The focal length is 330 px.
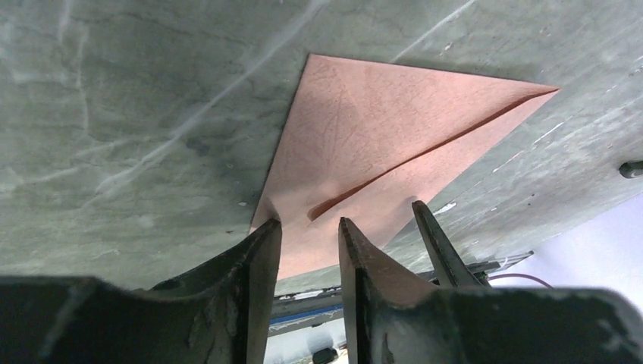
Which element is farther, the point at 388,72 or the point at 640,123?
the point at 640,123

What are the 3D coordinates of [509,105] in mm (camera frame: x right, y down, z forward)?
(81, -34, 139)

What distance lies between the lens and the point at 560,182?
0.290 m

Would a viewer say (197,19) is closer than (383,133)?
Yes

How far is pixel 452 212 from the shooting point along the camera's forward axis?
0.243m

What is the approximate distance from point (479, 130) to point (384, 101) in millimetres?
63

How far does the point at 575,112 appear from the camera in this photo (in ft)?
0.570

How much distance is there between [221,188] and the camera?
0.380 ft

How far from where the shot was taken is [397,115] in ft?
0.380

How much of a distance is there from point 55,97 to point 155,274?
104mm

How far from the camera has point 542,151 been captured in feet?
0.673

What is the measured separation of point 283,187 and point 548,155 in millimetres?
191

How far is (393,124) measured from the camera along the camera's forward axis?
119 millimetres

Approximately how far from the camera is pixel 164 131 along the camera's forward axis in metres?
0.086

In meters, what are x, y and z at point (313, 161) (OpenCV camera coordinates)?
(-0.003, -0.008, 0.121)

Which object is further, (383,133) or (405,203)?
(405,203)

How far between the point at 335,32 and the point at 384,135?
51 mm

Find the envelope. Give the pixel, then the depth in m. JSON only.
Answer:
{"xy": [379, 136], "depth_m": 0.122}
